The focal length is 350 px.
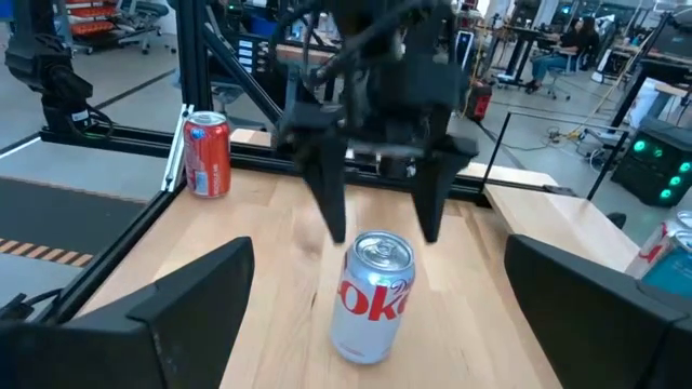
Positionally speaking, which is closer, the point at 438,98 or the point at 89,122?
the point at 438,98

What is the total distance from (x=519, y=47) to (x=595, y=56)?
1.04m

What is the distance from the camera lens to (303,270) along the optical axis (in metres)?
0.45

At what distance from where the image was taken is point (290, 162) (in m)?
0.66

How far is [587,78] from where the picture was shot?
4743 millimetres

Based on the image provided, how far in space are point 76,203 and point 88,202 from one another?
50 mm

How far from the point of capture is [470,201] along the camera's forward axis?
0.66 meters

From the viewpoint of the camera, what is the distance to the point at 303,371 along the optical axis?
1.083ft

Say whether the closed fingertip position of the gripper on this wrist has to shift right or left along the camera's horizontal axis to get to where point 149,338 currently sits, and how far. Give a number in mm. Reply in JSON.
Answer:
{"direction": "left", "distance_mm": 43}

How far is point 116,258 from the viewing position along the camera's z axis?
1.382ft

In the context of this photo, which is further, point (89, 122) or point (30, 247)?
point (30, 247)

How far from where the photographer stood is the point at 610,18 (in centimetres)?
446.4

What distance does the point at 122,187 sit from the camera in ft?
6.51

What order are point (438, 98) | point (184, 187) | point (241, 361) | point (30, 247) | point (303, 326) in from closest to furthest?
1. point (438, 98)
2. point (241, 361)
3. point (303, 326)
4. point (184, 187)
5. point (30, 247)

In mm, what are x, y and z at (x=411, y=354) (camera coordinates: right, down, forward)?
(68, 166, 361)

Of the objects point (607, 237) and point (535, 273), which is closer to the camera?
point (535, 273)

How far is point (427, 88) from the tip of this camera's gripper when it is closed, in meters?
0.17

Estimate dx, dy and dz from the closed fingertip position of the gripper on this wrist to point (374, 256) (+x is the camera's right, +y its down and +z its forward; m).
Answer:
(0.014, 0.034, 0.186)

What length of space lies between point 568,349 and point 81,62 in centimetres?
487.0

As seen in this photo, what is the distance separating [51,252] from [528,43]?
5.34m

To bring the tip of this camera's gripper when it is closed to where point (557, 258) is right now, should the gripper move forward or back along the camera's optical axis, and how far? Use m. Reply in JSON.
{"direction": "back", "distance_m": 0.023}

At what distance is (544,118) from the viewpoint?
3.80 m

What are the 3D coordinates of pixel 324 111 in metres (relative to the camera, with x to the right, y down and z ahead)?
(-0.015, -0.058, 0.253)

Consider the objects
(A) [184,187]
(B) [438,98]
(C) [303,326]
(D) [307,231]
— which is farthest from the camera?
(A) [184,187]

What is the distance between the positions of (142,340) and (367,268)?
24.0 centimetres

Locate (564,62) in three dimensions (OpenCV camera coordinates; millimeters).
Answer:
(2902, -1732, 4626)

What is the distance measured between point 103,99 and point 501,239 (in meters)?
3.34
